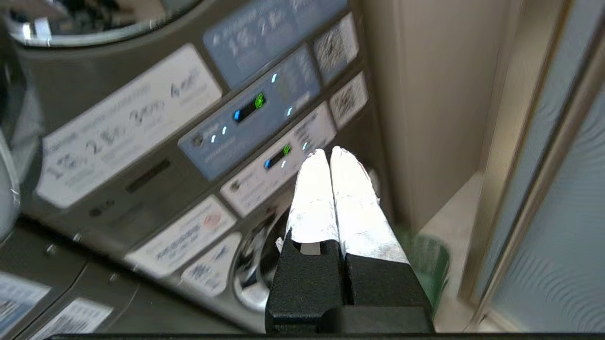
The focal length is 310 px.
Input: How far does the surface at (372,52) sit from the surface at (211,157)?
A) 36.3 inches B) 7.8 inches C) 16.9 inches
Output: C
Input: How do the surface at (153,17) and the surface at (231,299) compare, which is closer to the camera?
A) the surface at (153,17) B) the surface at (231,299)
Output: A
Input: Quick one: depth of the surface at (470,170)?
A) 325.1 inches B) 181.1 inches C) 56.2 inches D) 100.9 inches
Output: C
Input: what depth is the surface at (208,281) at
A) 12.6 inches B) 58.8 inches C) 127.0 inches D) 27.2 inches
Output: D
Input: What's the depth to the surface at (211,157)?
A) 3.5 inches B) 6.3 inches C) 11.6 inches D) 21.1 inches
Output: D
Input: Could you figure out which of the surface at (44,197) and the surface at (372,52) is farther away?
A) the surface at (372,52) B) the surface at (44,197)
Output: A
